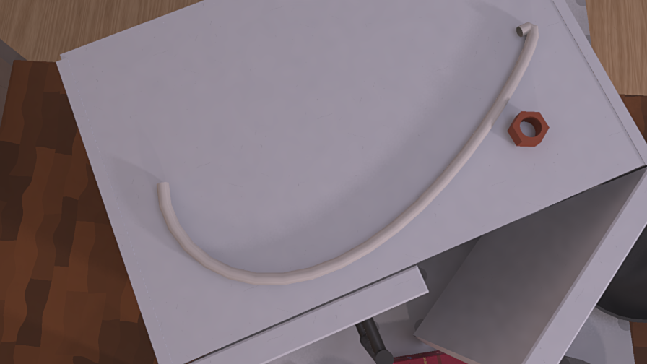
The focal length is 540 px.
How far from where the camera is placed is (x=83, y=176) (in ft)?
1.916

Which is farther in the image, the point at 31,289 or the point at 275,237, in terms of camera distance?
the point at 31,289

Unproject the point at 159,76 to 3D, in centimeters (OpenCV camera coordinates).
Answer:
(-8.7, -5.6, 28.5)

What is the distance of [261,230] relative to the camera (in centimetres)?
26.8

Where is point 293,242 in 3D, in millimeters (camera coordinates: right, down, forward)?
(-15, 30, 267)

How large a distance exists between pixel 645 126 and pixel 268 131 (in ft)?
1.630

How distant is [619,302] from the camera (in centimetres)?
53.7

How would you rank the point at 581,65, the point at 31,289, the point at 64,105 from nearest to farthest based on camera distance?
1. the point at 581,65
2. the point at 31,289
3. the point at 64,105

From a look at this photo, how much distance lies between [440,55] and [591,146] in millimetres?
90

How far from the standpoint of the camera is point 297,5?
294mm

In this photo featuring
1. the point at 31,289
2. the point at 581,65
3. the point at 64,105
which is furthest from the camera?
the point at 64,105

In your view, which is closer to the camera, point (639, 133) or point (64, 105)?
point (639, 133)

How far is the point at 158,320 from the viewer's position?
0.259 metres

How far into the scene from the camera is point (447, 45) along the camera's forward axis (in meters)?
0.288

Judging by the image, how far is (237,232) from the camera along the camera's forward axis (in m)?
0.268

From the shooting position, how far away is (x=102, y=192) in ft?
0.892

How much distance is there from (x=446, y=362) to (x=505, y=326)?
0.218 m

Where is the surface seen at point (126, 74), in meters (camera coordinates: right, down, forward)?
(-0.104, -0.057, 0.286)

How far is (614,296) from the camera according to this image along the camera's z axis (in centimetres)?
54.3

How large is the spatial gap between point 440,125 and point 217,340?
0.506 ft

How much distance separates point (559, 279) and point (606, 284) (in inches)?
1.00

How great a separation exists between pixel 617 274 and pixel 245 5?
18.63 inches

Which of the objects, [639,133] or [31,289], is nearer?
[639,133]
